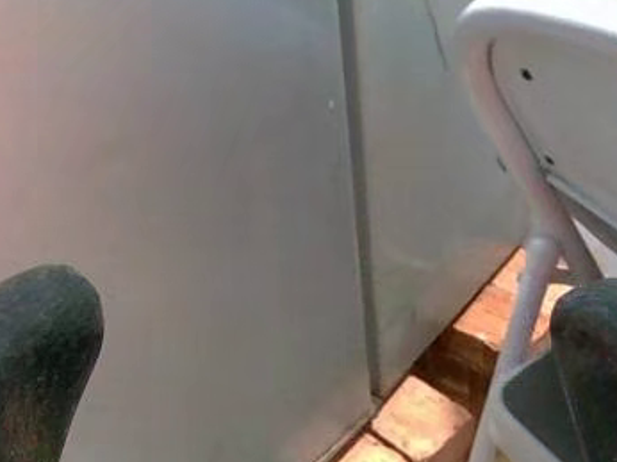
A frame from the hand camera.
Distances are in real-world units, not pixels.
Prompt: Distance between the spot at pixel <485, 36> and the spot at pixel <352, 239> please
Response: 32.8 cm

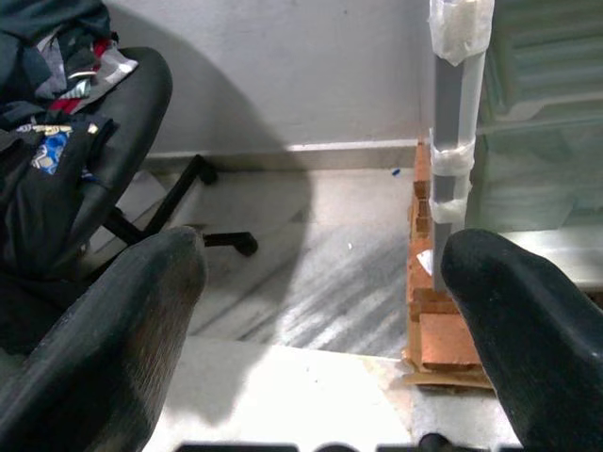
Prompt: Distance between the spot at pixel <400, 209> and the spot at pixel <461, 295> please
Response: 86.1 cm

